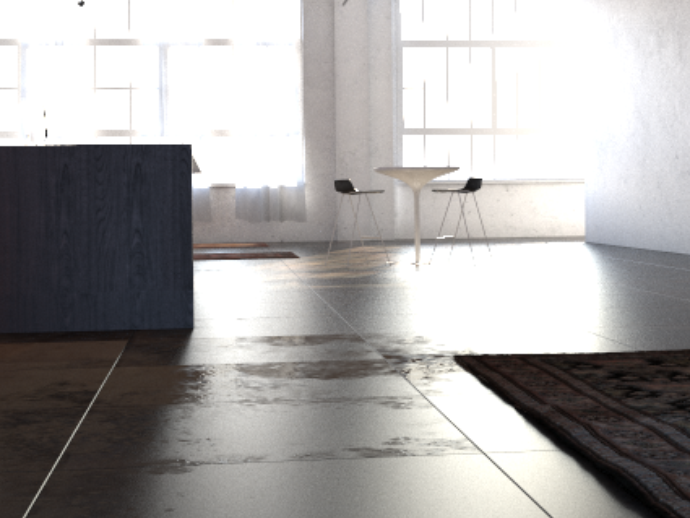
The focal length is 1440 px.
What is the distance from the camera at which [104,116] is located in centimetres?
2113

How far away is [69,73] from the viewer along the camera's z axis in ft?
68.7

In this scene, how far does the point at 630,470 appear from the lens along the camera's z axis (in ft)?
10.9

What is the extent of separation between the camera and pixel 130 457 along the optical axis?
12.6ft

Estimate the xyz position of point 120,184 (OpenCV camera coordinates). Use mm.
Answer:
(-1155, -389, 7492)

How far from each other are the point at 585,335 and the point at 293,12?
49.8 ft

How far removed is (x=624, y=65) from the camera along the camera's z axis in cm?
1729

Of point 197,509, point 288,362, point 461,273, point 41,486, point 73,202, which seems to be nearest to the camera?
point 197,509

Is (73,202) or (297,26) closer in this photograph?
(73,202)

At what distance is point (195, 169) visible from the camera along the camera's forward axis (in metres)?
12.1

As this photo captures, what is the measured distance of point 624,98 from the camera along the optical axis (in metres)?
17.3

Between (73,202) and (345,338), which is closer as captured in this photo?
(345,338)

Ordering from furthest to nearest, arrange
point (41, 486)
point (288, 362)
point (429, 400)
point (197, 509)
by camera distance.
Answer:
point (288, 362), point (429, 400), point (41, 486), point (197, 509)

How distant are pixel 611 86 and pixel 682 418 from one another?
46.7 ft

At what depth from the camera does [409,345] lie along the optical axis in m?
6.50

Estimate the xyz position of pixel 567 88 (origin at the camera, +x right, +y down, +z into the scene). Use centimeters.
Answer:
(342, -262, 2188)

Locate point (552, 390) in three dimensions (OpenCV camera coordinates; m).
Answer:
(0.69, 0.44, 4.77)

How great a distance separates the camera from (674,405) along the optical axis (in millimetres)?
4447

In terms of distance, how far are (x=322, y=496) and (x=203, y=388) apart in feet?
6.32

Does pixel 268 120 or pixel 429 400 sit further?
pixel 268 120

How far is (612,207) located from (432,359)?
12.4m

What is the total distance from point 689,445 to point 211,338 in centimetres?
361

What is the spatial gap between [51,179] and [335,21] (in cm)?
1407
